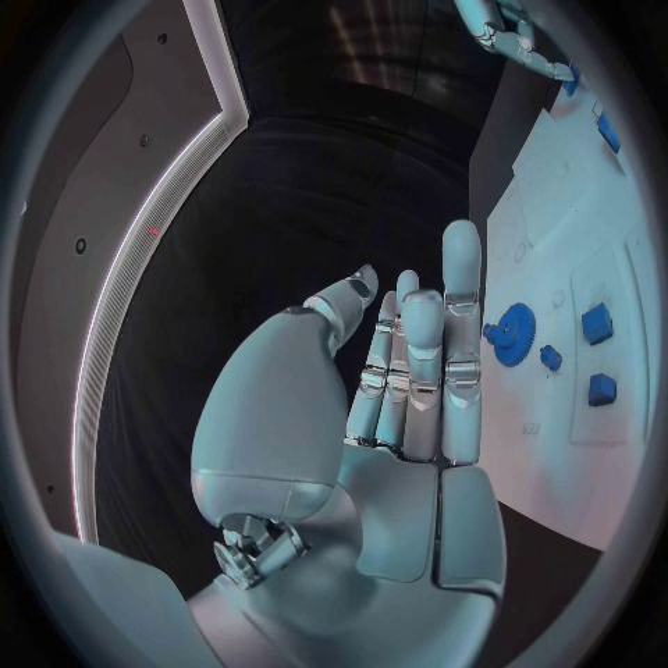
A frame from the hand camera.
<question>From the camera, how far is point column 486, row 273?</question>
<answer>Depth: 264 mm.</answer>
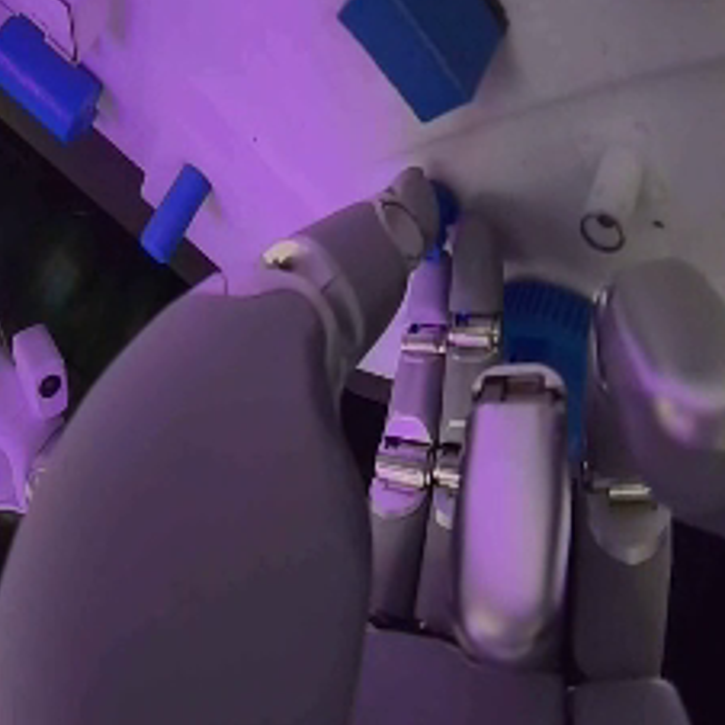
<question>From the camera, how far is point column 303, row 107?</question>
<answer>Depth: 120 mm.</answer>
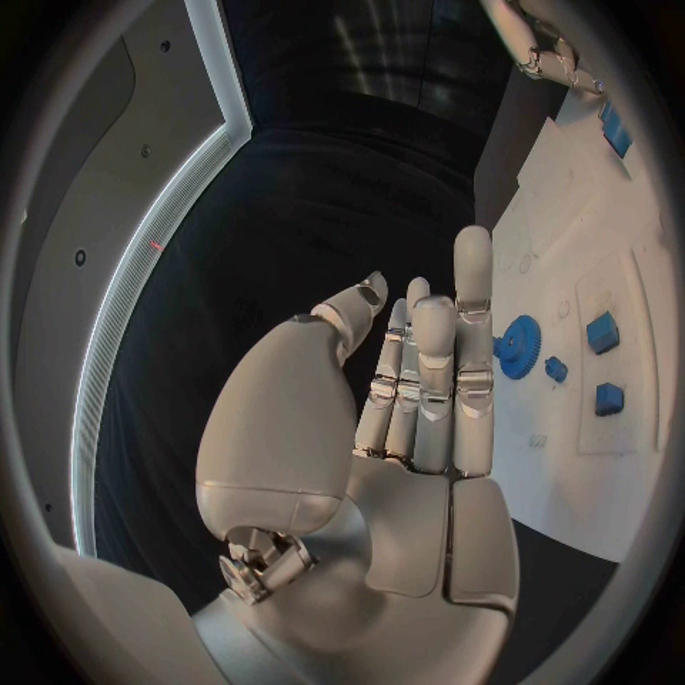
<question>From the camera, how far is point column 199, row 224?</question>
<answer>Depth: 937 mm.</answer>
